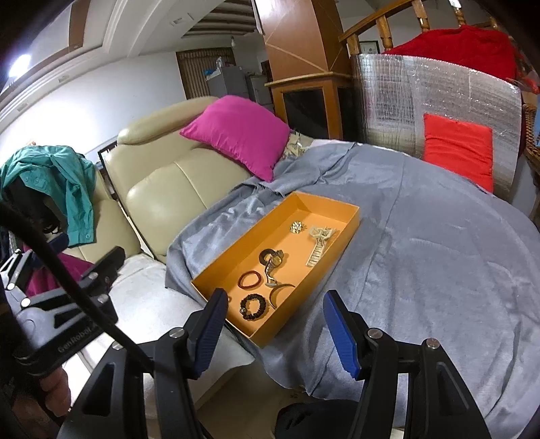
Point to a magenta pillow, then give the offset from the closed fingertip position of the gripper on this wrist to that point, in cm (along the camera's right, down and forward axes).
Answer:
(236, 135), offset (-13.0, -40.1, 53.8)

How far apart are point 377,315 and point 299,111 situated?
3.668 feet

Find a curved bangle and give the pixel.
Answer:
(272, 291)

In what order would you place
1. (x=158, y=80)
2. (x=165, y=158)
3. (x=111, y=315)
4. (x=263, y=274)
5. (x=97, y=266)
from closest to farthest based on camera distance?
(x=111, y=315) → (x=97, y=266) → (x=263, y=274) → (x=165, y=158) → (x=158, y=80)

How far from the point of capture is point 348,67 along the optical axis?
825 mm

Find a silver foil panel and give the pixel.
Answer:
(439, 95)

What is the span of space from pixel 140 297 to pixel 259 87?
194.99 inches

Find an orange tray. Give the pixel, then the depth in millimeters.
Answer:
[236, 243], 469 millimeters

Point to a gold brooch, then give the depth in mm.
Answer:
(297, 226), 518 mm

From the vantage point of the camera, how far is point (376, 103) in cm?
87.5

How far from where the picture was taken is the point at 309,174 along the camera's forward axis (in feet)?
2.473

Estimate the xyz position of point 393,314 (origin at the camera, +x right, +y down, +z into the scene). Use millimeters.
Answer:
(207, 131, 299)

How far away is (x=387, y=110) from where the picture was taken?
2.826ft

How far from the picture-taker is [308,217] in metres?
0.555

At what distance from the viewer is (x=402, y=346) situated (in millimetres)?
74

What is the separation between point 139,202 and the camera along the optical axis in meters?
0.605

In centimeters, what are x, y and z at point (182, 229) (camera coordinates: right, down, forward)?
(-29.8, -3.0, 64.0)

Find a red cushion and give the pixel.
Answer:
(456,149)

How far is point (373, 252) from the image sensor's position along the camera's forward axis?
41.5cm

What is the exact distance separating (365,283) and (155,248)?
657 mm

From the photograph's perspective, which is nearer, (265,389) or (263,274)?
(263,274)

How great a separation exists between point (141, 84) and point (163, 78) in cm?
47.0

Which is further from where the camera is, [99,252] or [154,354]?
[99,252]
